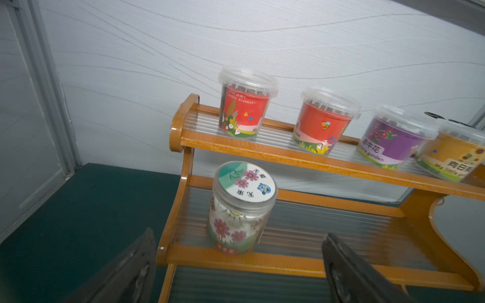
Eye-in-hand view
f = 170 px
depth of the orange-brown shelf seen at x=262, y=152
[centimeters] Answer in JSON.
Answer: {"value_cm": 18.3}
How wide does the hand have to open to take the jar in centimeters? Answer in JSON.
Answer: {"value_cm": 7.3}
Tell me the distance from the camera to the dark green counter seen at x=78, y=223. [centimeters] Answer in JSON.
Answer: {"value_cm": 35.8}
How far is the orange-brown shelf located from the jar seen at x=240, y=209 in centimeters? Answer in JSON.
Answer: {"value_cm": 6.5}
